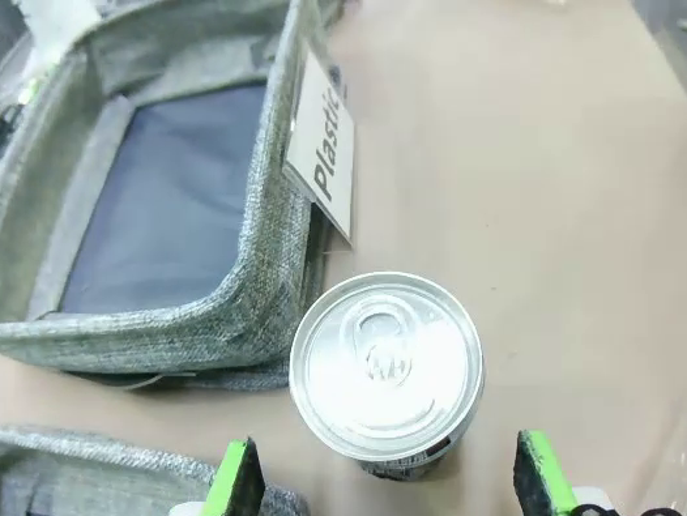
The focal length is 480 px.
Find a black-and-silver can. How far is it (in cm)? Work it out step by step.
Pixel: (387, 359)
Edge pixels: (306, 314), (469, 422)
Size in pixels = √((469 − 306)² + (422 − 314)²) = 196 px
Physical size ≈ 5.5 cm
Distance from the camera = focal length × physical size / size in pixels = 480 × 5.5 / 196 = 13.5 cm
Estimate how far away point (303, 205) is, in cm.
24.2
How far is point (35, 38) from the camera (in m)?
0.53
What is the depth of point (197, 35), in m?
0.34
